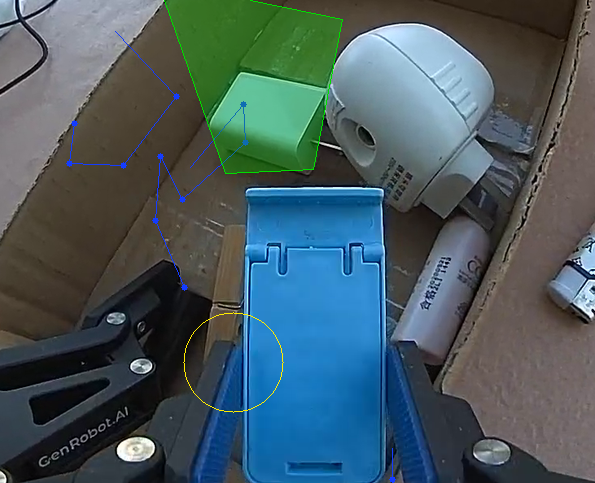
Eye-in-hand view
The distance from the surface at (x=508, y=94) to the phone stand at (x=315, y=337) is 153 mm.
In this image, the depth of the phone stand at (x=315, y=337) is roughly 123 mm.
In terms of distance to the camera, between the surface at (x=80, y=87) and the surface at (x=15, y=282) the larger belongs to the surface at (x=80, y=87).
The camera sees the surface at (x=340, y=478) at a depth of 113 mm.
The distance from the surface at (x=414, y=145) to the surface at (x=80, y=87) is 237 mm.
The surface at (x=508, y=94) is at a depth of 207 mm.
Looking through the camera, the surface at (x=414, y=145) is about 155 mm away.
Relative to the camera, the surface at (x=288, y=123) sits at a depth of 205 mm.
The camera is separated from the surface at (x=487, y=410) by 169 mm.
